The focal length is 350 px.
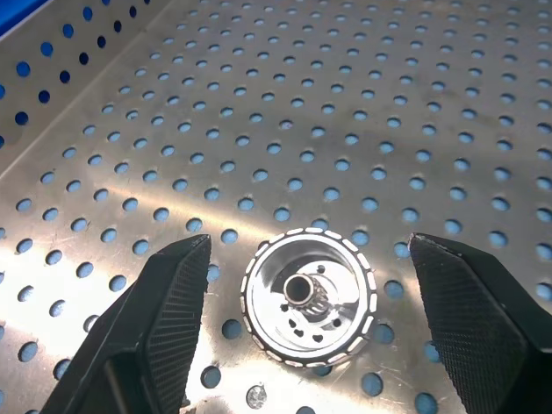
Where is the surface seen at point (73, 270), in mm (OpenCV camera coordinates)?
(-80, 25, 135)

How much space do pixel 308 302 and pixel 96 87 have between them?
170 millimetres

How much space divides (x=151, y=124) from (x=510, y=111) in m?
0.175

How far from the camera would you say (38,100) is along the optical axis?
0.168 meters

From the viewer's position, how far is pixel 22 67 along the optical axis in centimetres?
15.7

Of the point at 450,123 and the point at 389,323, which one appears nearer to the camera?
the point at 389,323

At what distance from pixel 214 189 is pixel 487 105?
0.137 metres

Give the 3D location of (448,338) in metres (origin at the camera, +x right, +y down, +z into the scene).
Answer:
(0.041, 0.031, 0.082)

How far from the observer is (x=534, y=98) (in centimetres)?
16.8

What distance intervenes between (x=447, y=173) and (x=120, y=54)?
0.193m

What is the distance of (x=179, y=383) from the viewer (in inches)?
2.84

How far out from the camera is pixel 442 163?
0.151m

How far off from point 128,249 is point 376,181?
10.7 centimetres

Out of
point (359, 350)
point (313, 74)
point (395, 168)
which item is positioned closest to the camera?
point (359, 350)

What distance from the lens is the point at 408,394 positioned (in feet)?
0.338

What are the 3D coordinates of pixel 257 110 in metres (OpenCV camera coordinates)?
(-0.009, -0.048, 0.174)

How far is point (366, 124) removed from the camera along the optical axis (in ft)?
0.542

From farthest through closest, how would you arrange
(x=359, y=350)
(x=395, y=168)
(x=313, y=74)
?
(x=313, y=74)
(x=395, y=168)
(x=359, y=350)

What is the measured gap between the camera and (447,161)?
152 millimetres

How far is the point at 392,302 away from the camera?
0.391 ft

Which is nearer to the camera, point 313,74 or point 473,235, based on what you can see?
point 473,235

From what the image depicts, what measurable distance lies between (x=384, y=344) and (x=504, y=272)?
5.2 cm

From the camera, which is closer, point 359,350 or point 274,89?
point 359,350
